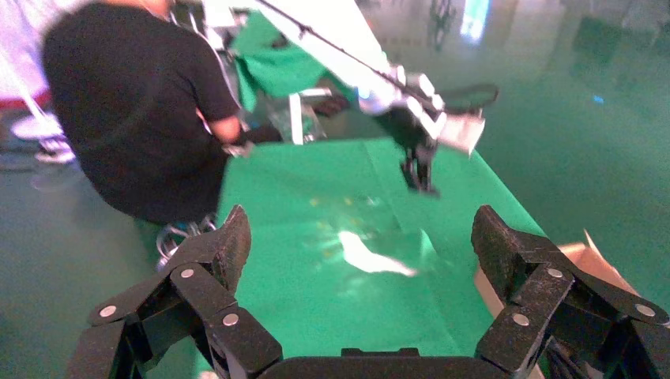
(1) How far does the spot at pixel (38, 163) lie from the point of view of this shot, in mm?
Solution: It's about 1827 millimeters away.
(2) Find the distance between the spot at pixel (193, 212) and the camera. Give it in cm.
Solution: Looks like 99.6 centimeters.
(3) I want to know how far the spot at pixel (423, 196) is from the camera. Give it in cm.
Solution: About 69.2 centimeters.
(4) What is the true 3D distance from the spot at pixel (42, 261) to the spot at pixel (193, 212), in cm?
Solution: Estimated: 83.9 centimeters.
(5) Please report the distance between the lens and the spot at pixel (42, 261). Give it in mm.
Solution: Somewhere near 1333 millimeters.
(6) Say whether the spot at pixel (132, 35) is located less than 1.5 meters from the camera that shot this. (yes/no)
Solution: yes
